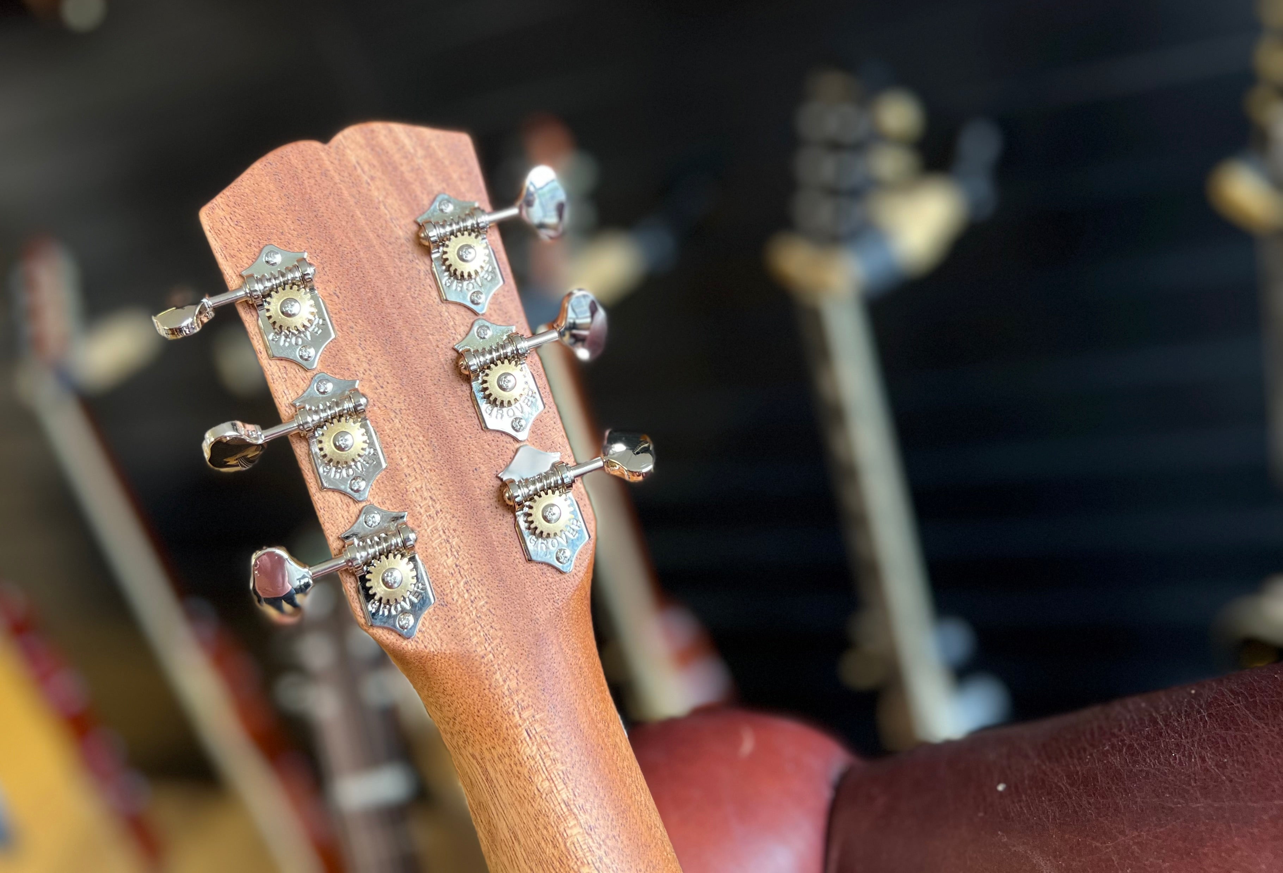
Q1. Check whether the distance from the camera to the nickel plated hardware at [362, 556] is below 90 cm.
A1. yes

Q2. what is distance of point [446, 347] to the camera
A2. 46.8 cm

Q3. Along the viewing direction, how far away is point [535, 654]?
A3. 45.5 cm

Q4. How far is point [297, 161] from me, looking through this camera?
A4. 45.9 cm

